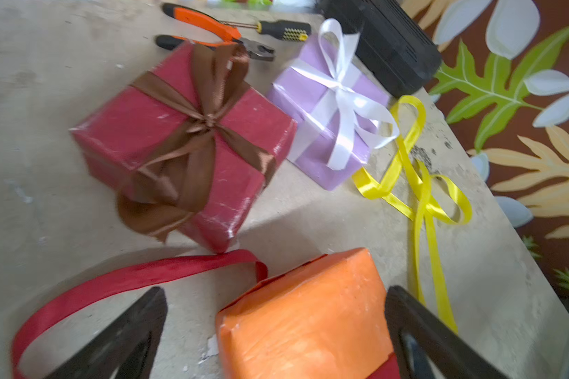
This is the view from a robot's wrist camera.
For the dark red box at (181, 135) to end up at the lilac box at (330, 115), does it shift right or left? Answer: right
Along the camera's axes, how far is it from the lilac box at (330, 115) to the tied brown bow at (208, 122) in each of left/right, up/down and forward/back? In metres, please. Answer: 0.113 m left, 0.019 m down, 0.064 m back
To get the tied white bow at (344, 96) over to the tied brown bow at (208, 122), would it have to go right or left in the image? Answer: left
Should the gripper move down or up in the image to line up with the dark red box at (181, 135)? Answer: up
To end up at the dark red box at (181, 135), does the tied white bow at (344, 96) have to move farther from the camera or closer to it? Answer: closer
